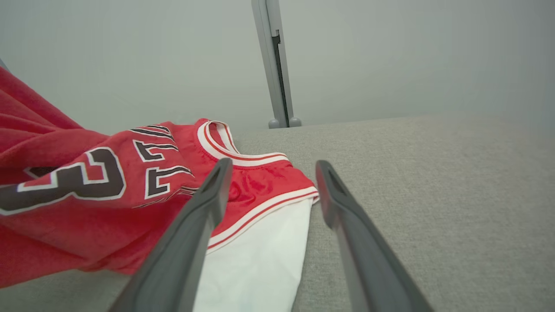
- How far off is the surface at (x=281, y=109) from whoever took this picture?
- Seen from the camera, the surface at (x=281, y=109) lies at a depth of 26.6 in.
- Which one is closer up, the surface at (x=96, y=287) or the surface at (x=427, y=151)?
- Of the surface at (x=427, y=151) and the surface at (x=96, y=287), the one nearer the lens is the surface at (x=96, y=287).
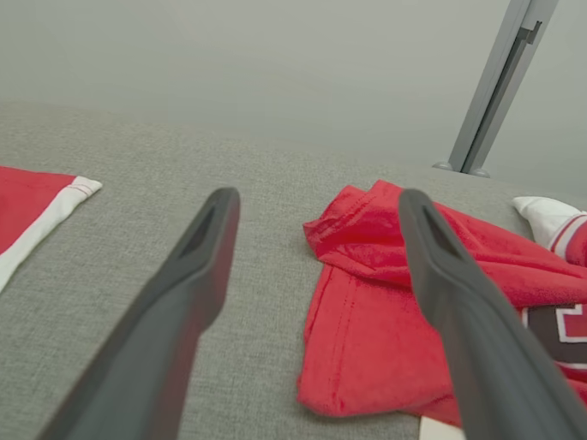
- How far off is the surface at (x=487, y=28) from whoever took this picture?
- Seen from the camera, the surface at (x=487, y=28) lies at a depth of 23.0 in.
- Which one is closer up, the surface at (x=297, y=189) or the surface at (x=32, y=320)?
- Of the surface at (x=32, y=320) and the surface at (x=297, y=189), the one nearer the lens is the surface at (x=32, y=320).
